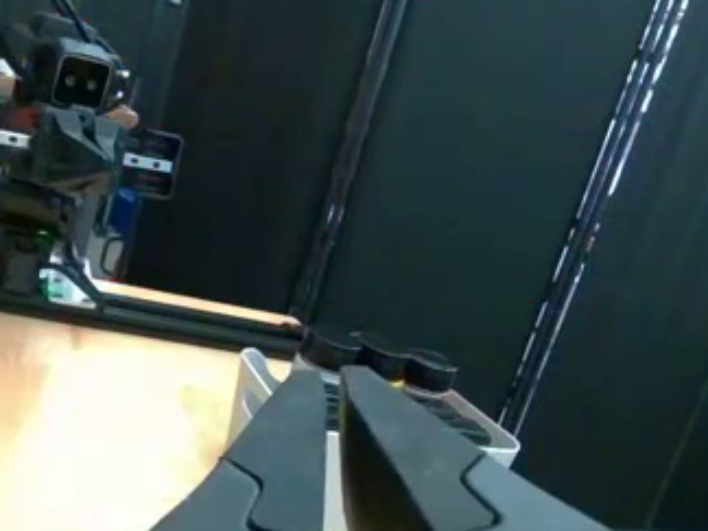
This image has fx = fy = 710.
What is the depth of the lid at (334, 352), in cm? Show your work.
True span ≈ 4.3 cm
Edge pixels: (302, 343), (355, 358)
Span in the image = √((355 - 302)² + (358 - 343)²) = 55 px
Depth = focal length · true span / span in the image = 710 · 4.3 / 55 = 55.5 cm
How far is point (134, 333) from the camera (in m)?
0.770
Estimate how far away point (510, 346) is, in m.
1.612
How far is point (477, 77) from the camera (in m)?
1.431
